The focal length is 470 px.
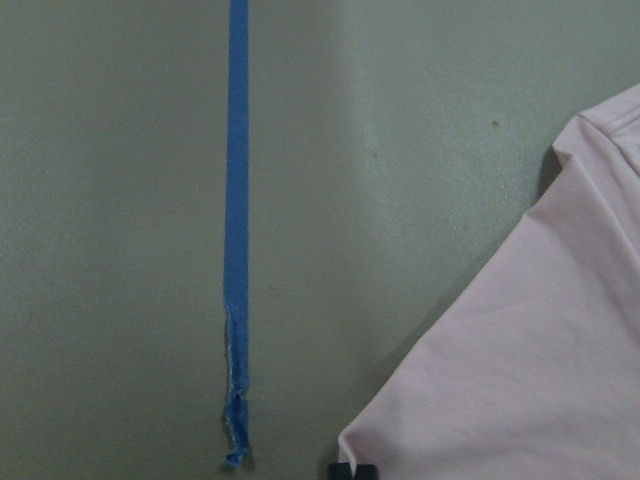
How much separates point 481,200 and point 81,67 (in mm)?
203

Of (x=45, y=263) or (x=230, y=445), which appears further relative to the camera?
(x=45, y=263)

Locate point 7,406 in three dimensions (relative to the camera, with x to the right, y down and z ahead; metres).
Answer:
(-0.115, 0.060, 0.170)

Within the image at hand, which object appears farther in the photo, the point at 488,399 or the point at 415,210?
the point at 415,210

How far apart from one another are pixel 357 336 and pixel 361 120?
10.2 cm

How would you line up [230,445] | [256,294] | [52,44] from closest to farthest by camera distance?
[230,445] < [256,294] < [52,44]

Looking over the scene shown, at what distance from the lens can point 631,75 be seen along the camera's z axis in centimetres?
23.3

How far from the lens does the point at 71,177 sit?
8.14 inches

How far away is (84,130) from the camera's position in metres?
0.216

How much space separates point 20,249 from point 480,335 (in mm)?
191

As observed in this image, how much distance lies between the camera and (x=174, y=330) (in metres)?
0.181

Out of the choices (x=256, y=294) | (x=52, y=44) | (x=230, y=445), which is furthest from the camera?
(x=52, y=44)

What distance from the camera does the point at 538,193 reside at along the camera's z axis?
8.14 inches

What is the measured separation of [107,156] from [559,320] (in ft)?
0.675

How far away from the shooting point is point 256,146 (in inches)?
8.43

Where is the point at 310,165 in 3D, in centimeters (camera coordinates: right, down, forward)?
(-0.5, -3.5, 21.1)

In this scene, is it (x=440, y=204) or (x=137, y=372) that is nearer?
(x=137, y=372)

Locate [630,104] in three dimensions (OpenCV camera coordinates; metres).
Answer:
(0.151, -0.067, 0.225)

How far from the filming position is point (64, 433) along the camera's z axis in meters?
0.167

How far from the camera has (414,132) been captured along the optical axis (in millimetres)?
218

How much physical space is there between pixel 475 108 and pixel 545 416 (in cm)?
13.9

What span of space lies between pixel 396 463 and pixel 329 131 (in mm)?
143

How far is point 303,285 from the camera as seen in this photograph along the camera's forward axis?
18.9 centimetres
